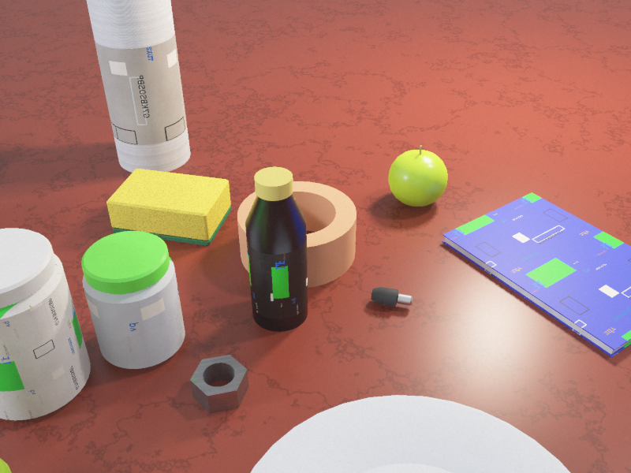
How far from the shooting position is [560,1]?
53.02 inches

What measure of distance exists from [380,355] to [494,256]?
17.3cm

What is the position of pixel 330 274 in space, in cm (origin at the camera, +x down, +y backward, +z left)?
(3.6, -64.1, -1.4)

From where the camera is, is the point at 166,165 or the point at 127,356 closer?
the point at 127,356

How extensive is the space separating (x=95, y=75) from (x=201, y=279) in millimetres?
555

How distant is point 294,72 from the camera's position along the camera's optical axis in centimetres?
106.4

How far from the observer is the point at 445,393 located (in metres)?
0.534

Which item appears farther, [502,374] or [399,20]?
[399,20]

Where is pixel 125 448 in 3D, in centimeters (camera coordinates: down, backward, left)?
(15.5, -49.4, 13.8)

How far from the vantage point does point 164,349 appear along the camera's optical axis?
1.805 feet

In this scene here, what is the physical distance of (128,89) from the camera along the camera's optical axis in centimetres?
74.8

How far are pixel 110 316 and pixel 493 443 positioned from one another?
298 mm

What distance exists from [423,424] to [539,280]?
0.697ft

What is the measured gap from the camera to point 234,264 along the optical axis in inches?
26.35

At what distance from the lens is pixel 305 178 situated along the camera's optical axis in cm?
80.2

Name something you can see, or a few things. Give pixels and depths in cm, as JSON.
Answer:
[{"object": "sponge", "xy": [171, 206], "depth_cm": 68.3}, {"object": "bottle", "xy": [277, 253], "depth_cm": 54.1}, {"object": "jar", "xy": [133, 299], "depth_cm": 51.0}, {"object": "nut", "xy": [216, 374], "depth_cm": 54.1}]

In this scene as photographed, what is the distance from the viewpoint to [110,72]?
0.744 meters
